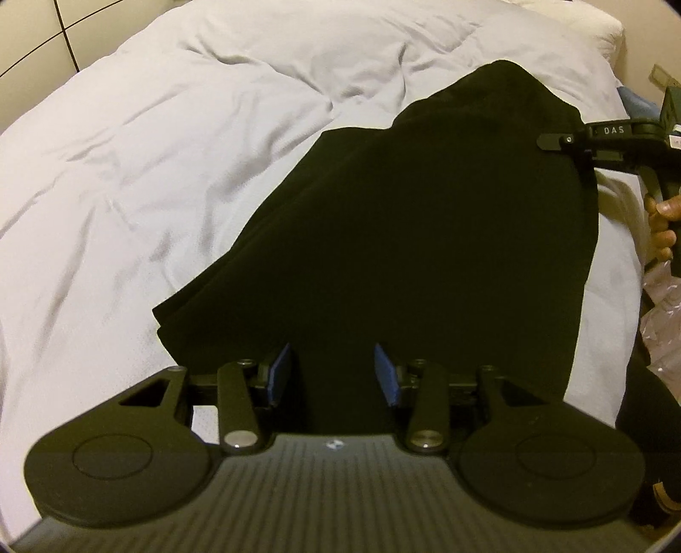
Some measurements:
depth to the spot at 524,248	6.6 inches
deeper object, the spot at 445,298 vs the white duvet at 149,149	The white duvet at 149,149
depth to the spot at 470,245	6.7 inches
